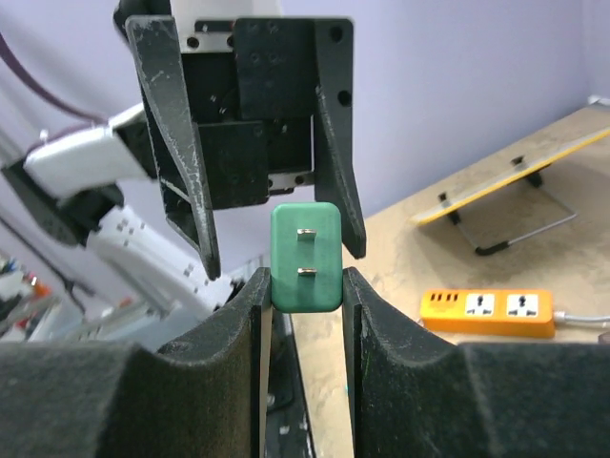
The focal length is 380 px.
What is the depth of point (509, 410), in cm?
3.1
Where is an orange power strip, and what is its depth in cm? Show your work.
Pixel: (490, 312)
Edge pixels: (487, 290), (487, 333)
Span in pixels = 333 - 290 = 43 px
Physical span ≈ 5.7 cm
Depth = focal length * physical span / span in pixels = 380 * 5.7 / 43 = 50.4 cm
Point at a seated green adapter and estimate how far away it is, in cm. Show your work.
Pixel: (306, 229)
Edge pixels: (306, 203), (306, 312)
Span in pixels = 312 - 203 = 109 px
Physical span ≈ 4.0 cm
Depth = focal length * physical span / span in pixels = 380 * 4.0 / 109 = 13.9 cm
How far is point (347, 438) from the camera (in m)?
0.465
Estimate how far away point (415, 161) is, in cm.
79.4
